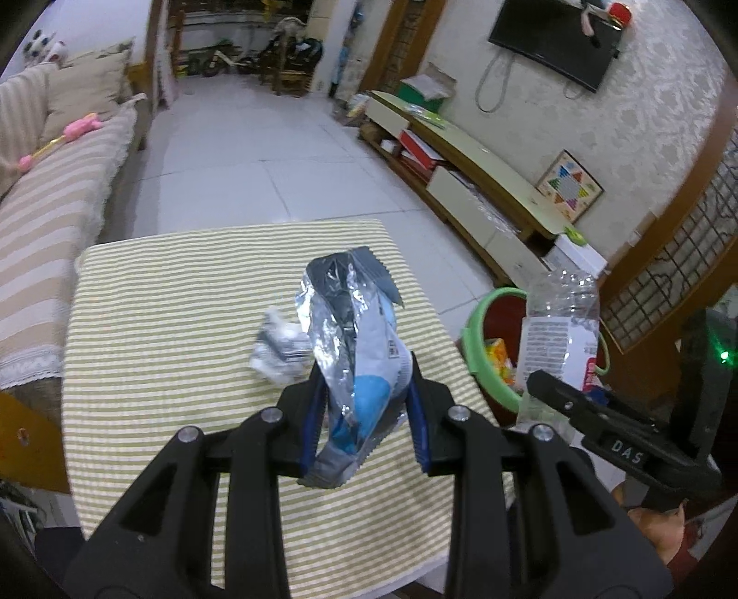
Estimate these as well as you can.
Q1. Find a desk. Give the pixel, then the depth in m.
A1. (x=185, y=286), 0.32 m

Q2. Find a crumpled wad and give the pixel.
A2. (x=277, y=355)

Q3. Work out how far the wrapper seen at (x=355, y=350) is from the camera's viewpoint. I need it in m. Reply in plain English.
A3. Approximately 0.09 m.

